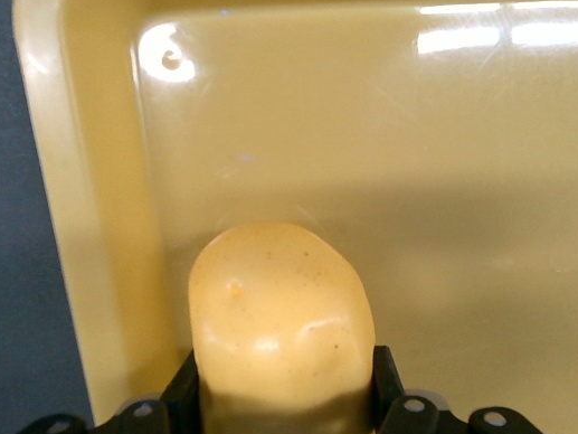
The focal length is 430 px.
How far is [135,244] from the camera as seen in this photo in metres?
0.16

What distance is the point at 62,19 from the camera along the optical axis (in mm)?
133

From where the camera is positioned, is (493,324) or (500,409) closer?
(500,409)

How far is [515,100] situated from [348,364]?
0.422ft

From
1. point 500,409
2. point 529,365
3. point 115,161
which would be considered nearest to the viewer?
point 500,409

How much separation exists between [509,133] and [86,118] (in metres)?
0.16

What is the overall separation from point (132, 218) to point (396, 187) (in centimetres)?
10.2

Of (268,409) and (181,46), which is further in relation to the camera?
(181,46)

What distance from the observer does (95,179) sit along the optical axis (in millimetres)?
143

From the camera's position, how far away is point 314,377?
0.12 m

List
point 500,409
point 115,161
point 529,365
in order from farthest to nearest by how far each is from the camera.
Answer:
point 529,365 → point 115,161 → point 500,409

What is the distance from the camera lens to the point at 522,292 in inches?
7.43

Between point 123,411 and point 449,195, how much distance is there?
14.2 centimetres

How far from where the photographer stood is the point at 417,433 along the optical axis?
0.10m

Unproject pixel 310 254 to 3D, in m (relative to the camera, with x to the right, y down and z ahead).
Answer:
(0.007, 0.012, 0.140)

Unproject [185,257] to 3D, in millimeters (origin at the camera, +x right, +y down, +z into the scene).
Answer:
(-40, 16, 173)

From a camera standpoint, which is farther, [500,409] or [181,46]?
[181,46]

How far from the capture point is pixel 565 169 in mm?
181

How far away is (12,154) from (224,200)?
0.260 ft

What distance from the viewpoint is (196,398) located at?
0.14 m

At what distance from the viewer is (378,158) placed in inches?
6.85

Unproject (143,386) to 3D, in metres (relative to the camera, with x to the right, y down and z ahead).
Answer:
(-0.052, 0.061, 0.159)
